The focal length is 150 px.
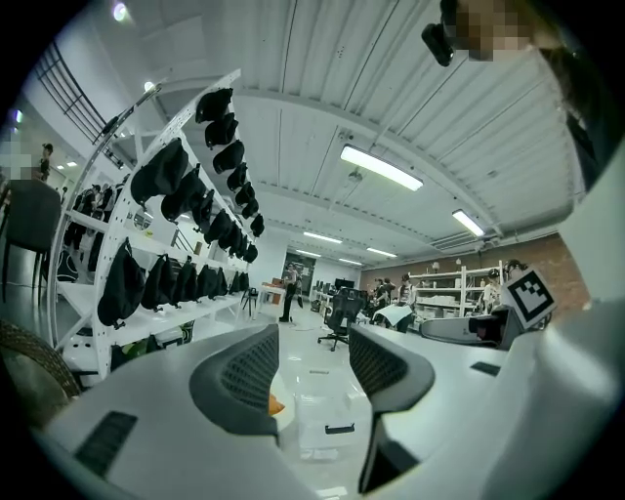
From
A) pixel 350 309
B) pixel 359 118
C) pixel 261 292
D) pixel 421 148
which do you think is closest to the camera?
pixel 359 118

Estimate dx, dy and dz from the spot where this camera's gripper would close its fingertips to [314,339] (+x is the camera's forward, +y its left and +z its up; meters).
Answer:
(2.433, -0.001, -1.563)

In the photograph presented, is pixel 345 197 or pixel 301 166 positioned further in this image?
pixel 345 197

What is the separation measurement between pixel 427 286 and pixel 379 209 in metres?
2.907

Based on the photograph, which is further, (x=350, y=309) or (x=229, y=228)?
(x=350, y=309)

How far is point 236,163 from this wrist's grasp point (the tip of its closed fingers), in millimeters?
1059

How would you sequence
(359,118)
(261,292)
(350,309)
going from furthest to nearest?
(261,292) → (350,309) → (359,118)

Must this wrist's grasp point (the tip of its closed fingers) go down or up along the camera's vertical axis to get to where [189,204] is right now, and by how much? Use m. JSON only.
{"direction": "up", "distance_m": 0.272}

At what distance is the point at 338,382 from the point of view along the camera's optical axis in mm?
1048

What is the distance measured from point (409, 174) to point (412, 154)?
9.85 inches

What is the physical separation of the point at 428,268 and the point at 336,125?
4.718m

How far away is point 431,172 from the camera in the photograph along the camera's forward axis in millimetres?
1567

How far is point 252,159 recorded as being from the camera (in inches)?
89.48

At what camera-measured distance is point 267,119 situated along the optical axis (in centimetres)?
151.3

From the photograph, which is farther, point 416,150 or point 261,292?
point 261,292

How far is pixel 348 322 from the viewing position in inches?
87.71

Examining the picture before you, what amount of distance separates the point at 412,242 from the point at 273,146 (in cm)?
457.9

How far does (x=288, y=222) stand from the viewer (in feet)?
15.593

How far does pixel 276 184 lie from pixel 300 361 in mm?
3198

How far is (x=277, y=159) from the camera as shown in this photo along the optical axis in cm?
224.7

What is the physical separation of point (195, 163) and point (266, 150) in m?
1.994

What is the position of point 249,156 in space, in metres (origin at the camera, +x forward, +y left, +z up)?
(2.211, 1.142, 1.703)

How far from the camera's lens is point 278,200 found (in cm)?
356.0

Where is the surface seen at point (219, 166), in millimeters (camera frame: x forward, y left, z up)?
(725, 573, 524)

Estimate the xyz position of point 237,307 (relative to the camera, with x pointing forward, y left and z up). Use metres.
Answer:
(1.965, 1.127, -0.794)

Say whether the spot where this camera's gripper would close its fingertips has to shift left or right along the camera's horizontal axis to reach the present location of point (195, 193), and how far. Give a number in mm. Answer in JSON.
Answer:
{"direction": "left", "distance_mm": 528}

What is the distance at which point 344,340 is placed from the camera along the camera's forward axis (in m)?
2.415
